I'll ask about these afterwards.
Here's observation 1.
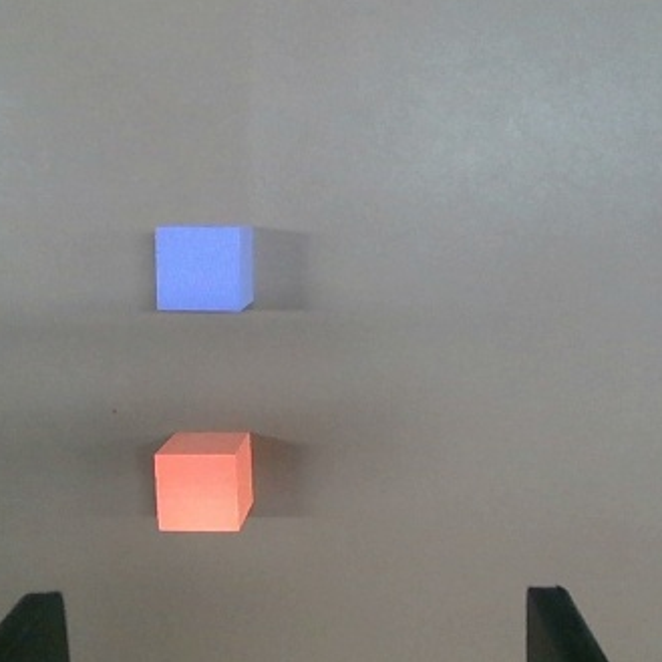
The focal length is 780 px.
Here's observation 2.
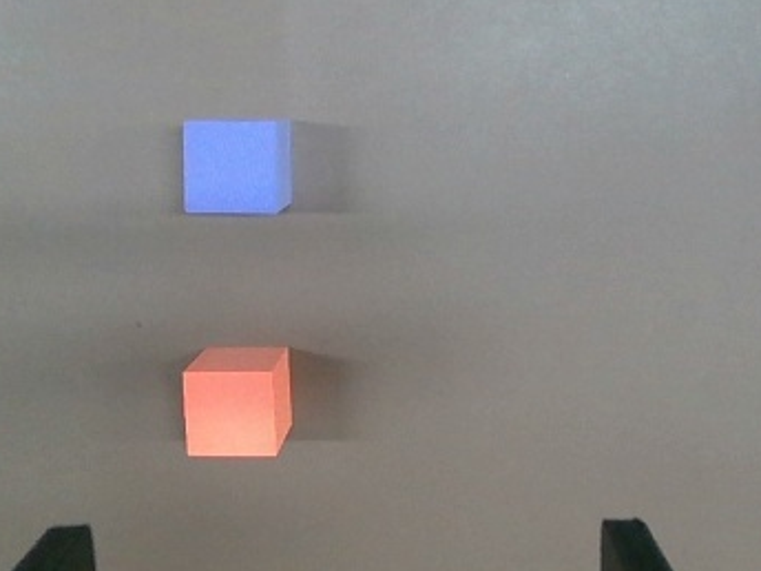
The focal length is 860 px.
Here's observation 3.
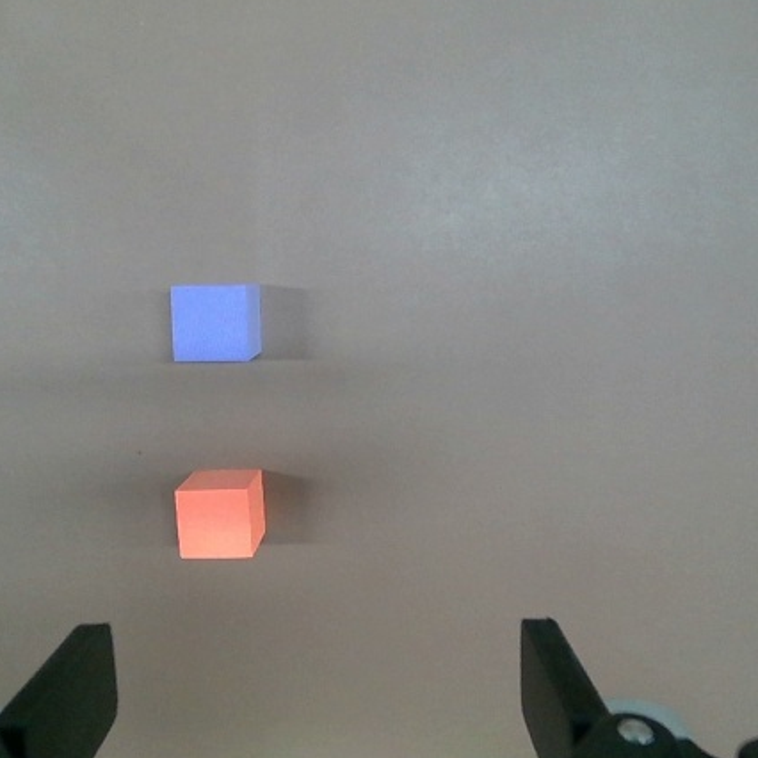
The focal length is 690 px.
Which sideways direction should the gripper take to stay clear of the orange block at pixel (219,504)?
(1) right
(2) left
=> (1) right
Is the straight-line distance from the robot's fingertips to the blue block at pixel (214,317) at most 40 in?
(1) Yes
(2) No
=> (1) Yes
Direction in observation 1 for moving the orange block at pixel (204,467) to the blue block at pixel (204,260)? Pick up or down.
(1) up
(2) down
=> (1) up
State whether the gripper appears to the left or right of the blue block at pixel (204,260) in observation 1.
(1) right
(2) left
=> (1) right
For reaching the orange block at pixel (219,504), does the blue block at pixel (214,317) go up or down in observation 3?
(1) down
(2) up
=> (1) down
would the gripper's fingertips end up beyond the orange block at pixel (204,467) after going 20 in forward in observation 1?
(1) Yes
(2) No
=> (1) Yes
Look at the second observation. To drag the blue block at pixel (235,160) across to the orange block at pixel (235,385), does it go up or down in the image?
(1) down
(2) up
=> (1) down
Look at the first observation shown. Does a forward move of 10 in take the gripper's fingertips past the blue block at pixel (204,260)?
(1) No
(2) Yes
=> (1) No
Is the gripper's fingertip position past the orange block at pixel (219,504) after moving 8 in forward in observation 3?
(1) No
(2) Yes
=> (1) No
